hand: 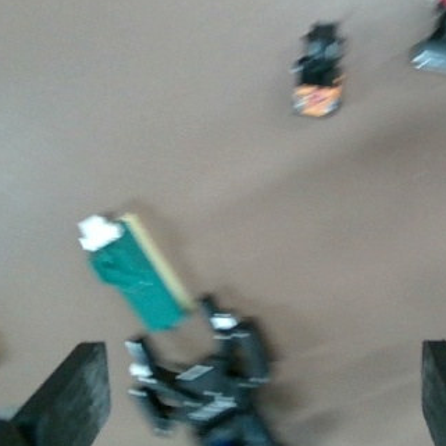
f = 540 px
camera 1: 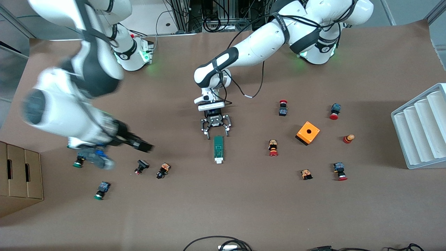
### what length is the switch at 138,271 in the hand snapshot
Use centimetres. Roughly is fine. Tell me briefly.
close to 13 centimetres

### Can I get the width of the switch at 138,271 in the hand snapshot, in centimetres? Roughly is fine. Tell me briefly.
Just about 6 centimetres.

